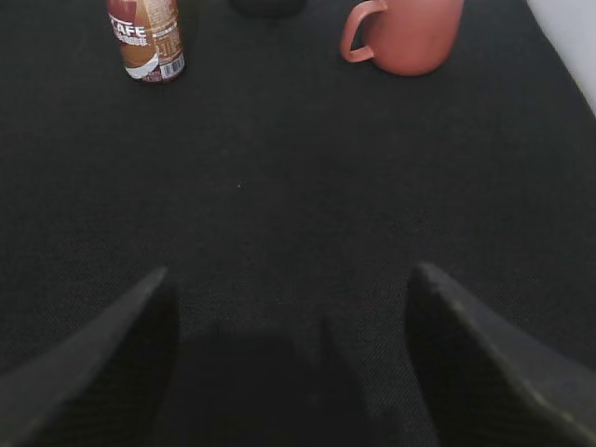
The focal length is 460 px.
How far from the reddish mug seen at (407, 34) is point (378, 158) in centimetres? Number only. 12.1
Tell me if the reddish mug seen at (407, 34) is nearer to the camera than 80 centimetres. Return a boolean. true
Tell me how far into the scene point (353, 144) sits, measured from the camera. (Unit: centimetres) Number only. 36.1
Calculate the distance from point (68, 208) to point (402, 160). (Unit: centimetres) Number only. 24.3
Could you estimate how far point (398, 180) is from the camera in centimetres? Number only. 33.9
If you measured from the camera, would point (378, 158) or point (202, 267) be closer? point (202, 267)
What's the camera depth reading for point (68, 208) in centimetres? Number only. 31.4
